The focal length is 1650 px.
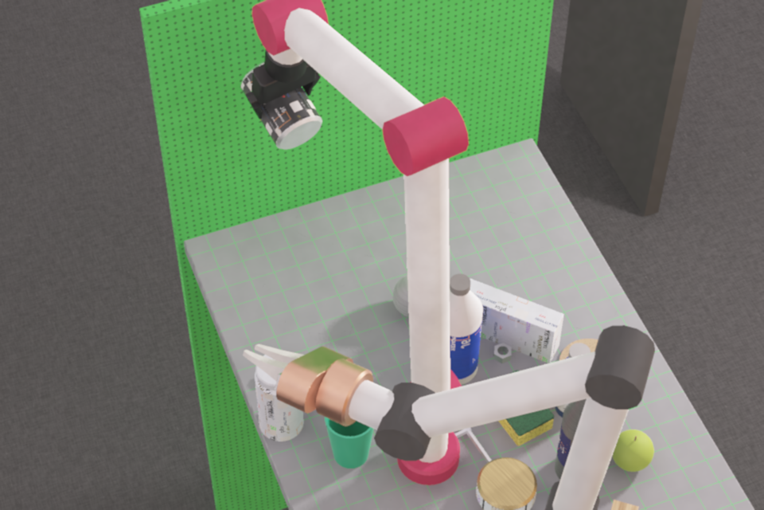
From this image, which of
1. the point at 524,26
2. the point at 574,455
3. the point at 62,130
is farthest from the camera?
the point at 62,130

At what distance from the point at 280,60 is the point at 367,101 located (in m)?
0.26

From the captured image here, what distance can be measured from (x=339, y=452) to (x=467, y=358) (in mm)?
239

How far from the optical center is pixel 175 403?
3.58 meters

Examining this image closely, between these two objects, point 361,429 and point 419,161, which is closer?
point 419,161

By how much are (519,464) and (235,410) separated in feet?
2.82

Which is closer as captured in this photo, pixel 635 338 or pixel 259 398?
pixel 635 338

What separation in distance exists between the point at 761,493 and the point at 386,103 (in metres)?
1.84

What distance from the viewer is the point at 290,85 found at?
2251 millimetres

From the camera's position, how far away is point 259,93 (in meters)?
2.23

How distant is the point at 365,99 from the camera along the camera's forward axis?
1.95 m

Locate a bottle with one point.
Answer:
(464, 328)

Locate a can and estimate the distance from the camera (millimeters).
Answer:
(506, 485), 2333 millimeters

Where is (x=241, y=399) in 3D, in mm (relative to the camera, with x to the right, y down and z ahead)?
(-259, 267, 3055)

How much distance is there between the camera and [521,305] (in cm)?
246.9

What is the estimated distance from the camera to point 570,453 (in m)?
2.03

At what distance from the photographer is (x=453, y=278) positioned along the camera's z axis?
234.0 centimetres

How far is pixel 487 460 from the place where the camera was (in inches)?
94.18

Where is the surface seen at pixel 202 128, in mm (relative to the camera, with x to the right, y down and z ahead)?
(-268, -188, 2468)
